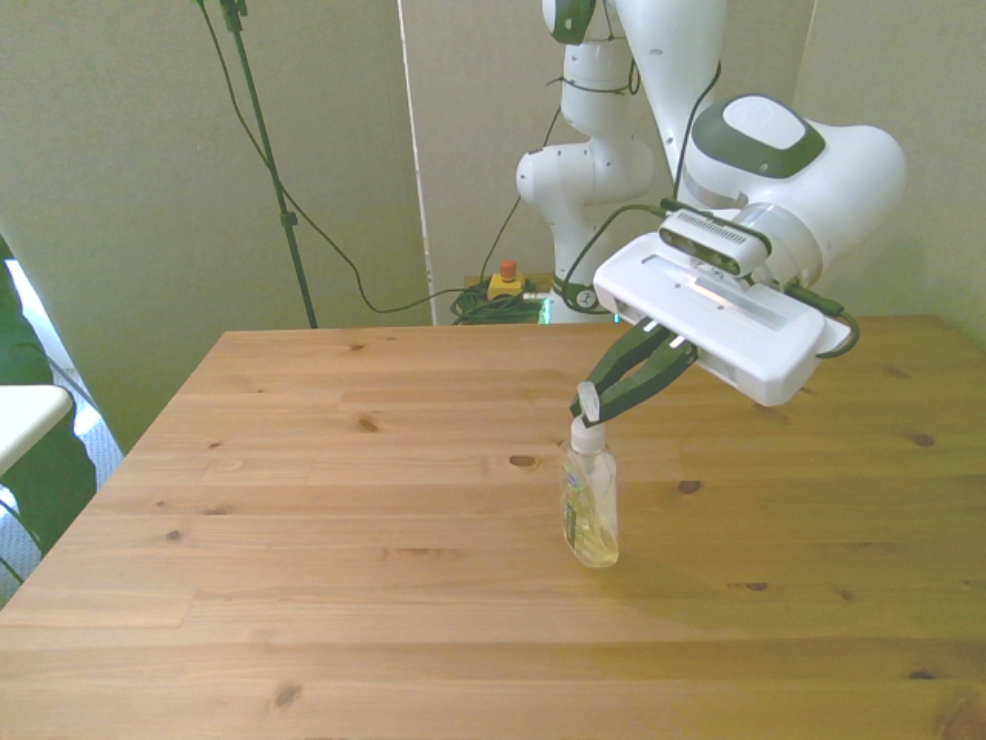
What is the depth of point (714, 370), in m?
0.469
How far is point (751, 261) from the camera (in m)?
0.469
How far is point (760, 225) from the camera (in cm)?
47.2
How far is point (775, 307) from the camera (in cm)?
44.9
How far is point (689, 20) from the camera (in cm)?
61.6
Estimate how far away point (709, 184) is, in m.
0.530
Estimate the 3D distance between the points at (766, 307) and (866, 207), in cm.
12.2
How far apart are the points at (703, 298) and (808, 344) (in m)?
0.090
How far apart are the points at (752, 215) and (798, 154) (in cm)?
6.1
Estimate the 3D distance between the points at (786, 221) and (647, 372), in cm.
16.0
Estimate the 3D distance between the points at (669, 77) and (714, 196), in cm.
19.8
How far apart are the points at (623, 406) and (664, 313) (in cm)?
8.3
